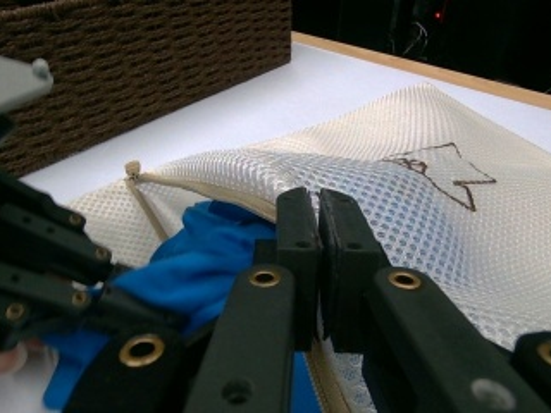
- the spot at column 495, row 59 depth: 136.1 cm
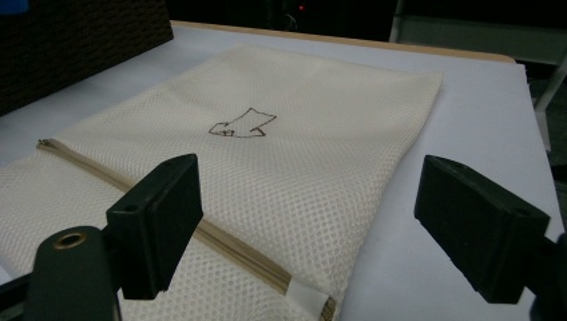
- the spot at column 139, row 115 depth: 31.3 cm
